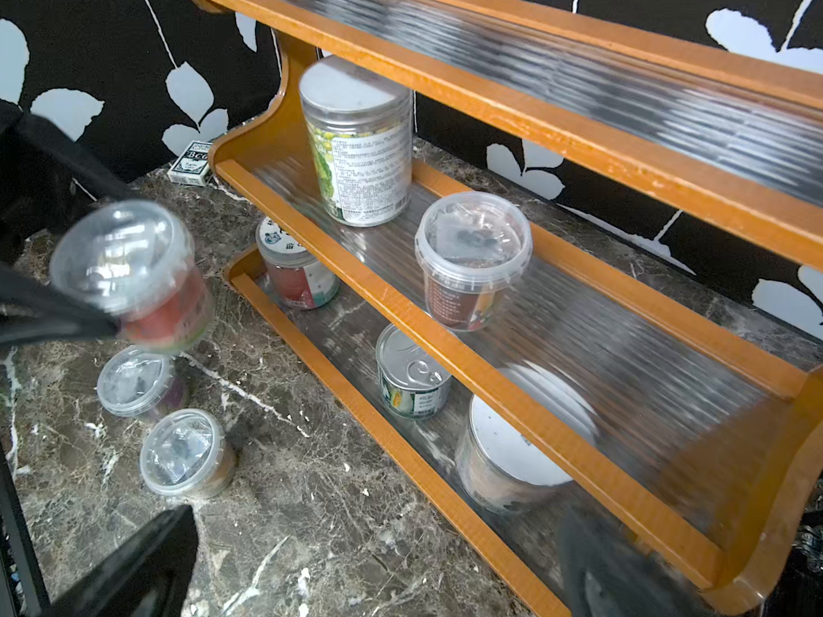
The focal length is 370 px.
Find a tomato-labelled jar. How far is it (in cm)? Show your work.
Location: (121, 264)
Opposite edges: (112, 314), (180, 220)
Size in pixels = √((180 - 112)² + (314 - 220)²) = 116 px
Actual size ≈ 5.8 cm
Depth = focal length × actual size / size in pixels = 370 × 5.8 / 116 = 18.5 cm
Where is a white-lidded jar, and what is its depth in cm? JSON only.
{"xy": [355, 107], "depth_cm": 25.1}
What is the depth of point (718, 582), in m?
0.173
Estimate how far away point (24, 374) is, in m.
0.454
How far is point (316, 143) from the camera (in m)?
0.284
